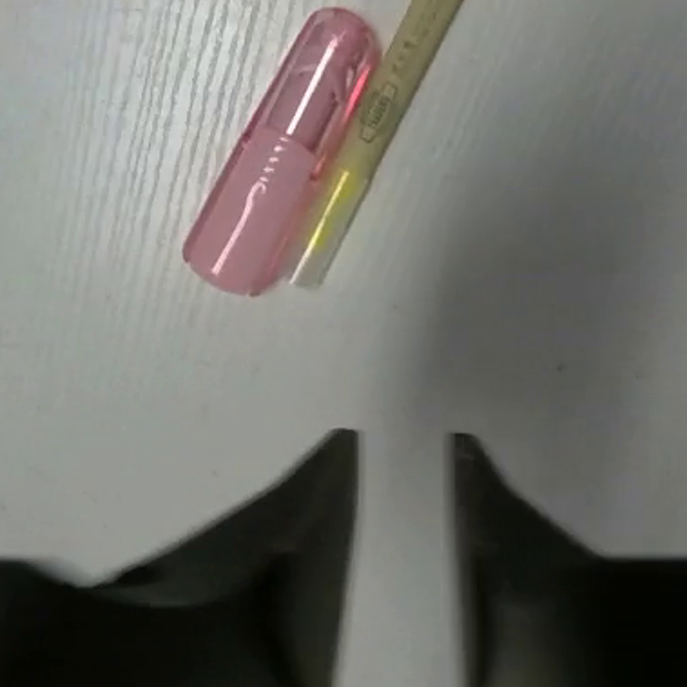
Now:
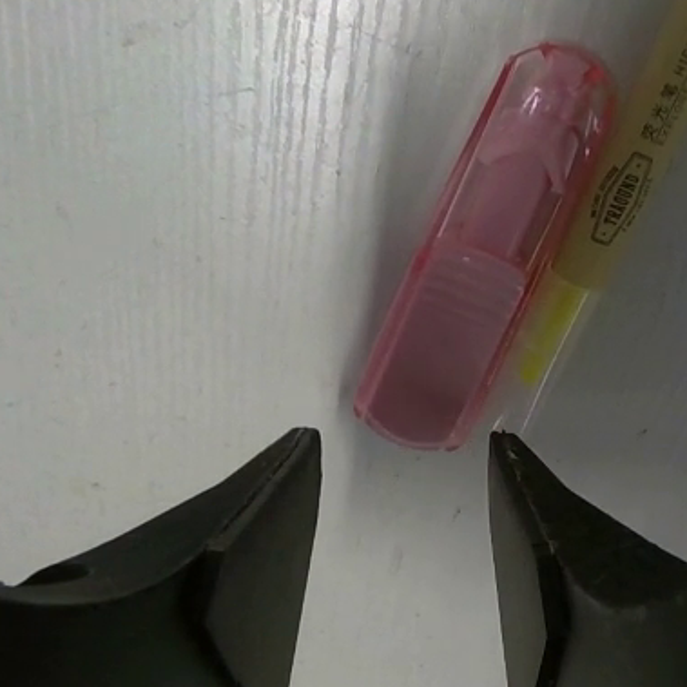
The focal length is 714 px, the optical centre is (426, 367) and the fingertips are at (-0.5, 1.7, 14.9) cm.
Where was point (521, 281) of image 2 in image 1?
[311, 163]
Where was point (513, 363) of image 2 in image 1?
[304, 227]
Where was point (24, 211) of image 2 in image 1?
out of view
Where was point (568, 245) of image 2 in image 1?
[345, 141]
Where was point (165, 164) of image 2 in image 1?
[66, 53]
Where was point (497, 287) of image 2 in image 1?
[295, 163]
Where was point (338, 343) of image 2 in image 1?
[177, 207]
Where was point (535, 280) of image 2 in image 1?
[322, 162]
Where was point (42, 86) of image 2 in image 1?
out of view
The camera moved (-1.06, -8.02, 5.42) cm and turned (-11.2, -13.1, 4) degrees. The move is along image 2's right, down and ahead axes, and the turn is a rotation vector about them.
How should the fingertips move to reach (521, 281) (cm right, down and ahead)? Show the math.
In image 1: (311, 163)
Lens distortion: small
Without the rotation = (311, 163) rotated by (11.2, 13.1, -4) degrees = (453, 8)
Shift in y = 8 - 281 = -273 px
Pixels from centre = 8 - 367 = -359 px
Depth = (focal length × move down - pixels from centre × move ahead) / shift = (714 × (-8.02) - (-359) × 5.42) / (-273) = (-5726.28 - (-1945.78)) / (-273) = -3780.5 / (-273) = 13.8 cm
Right of the camera = (x - centre x) × depth / focal length = (521 - 426) × 13.8 / 714 = 1.8 cm
Down from the camera = (y - centre y) × depth / focal length = (281 - 367) × 13.8 / 714 = -1.7 cm
From the fingertips = (right, down, depth) - fingertips = (1.8, -1.7, 13.8) - (-0.5, 1.7, 14.9) = (2.3, -3.4, -1.1) cm
Would the fingertips close on that exact spot? no
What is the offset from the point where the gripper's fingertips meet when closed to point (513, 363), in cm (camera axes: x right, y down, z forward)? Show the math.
In image 1: (304, 227)
Lens distortion: small
Without the rotation = (304, 227) rotated by (11.2, 13.1, -4) degrees = (452, 81)
Shift in y = 81 - 363 = -282 px
Pixels from centre = 81 - 367 = -286 px
Depth = (focal length × move down - pixels from centre × move ahead) / shift = (714 × (-8.02) - (-286) × 5.42) / (-282) = (-5726.28 - (-1550.12)) / (-282) = -4176.16 / (-282) = 14.8 cm
Right of the camera = (x - centre x) × depth / focal length = (513 - 426) × 14.8 / 714 = 1.8 cm
Down from the camera = (y - centre y) × depth / focal length = (363 - 367) × 14.8 / 714 = -0.1 cm
From the fingertips = (right, down, depth) - fingertips = (1.8, -0.1, 14.8) - (-0.5, 1.7, 14.9) = (2.3, -1.8, -0.1) cm
Would the fingertips close on that exact spot? maybe
